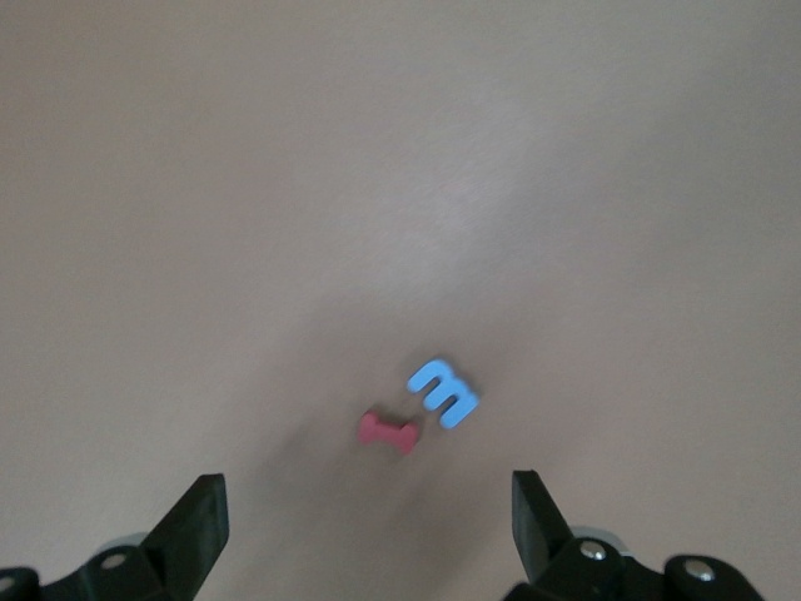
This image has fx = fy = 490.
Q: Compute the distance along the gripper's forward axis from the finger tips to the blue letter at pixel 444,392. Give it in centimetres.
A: Around 10.4 centimetres
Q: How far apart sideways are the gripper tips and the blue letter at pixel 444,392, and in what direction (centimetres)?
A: Right by 3.5 centimetres
